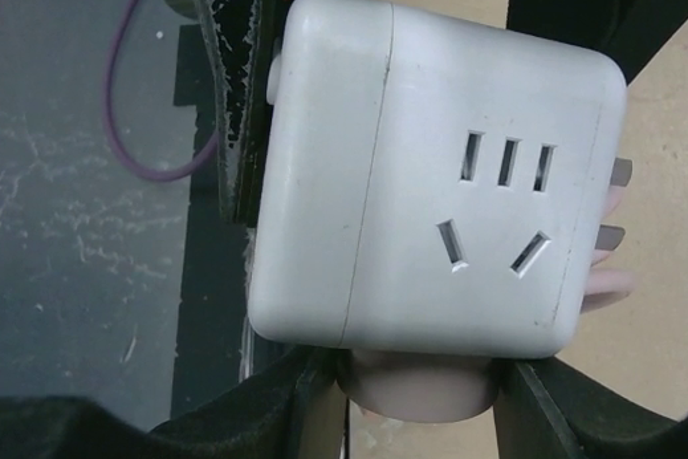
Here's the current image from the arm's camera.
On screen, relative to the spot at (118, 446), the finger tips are higher.
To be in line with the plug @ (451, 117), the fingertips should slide 0.6 centimeters right.
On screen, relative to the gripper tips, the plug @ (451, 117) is higher.
